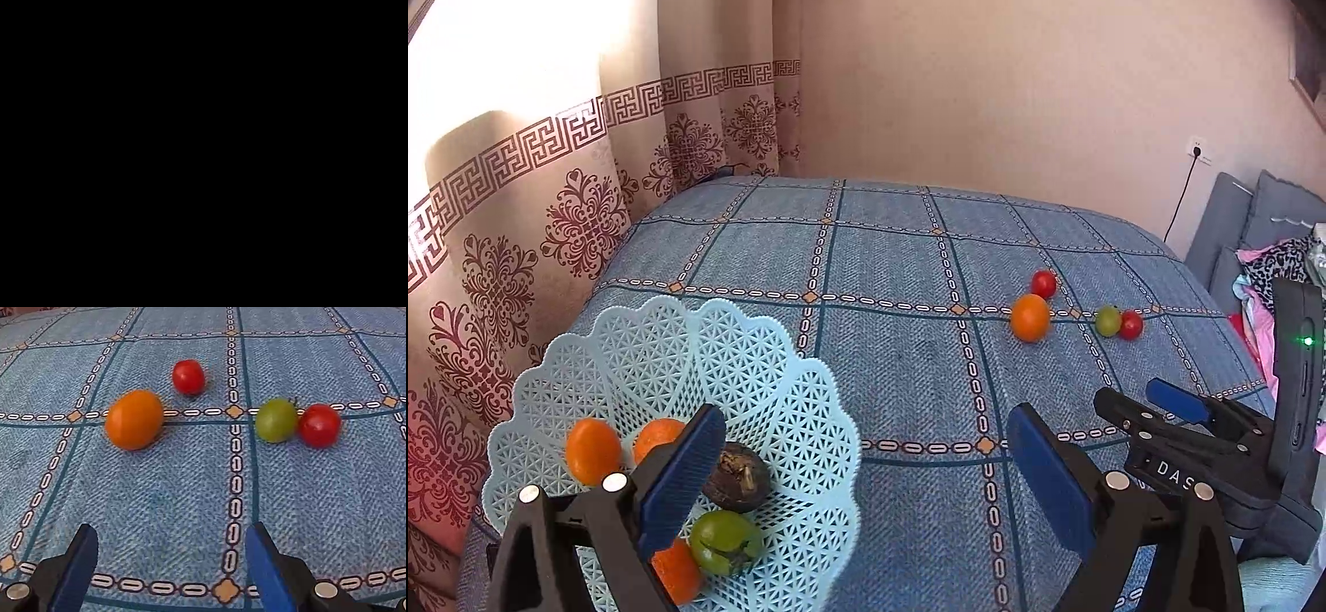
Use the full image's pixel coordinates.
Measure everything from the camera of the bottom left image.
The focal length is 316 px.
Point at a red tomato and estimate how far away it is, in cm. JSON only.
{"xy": [188, 377], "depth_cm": 22.5}
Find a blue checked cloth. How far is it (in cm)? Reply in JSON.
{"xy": [173, 500], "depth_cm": 17.9}
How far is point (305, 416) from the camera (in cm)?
18.6
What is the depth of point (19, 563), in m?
0.158
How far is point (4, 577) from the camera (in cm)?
15.2
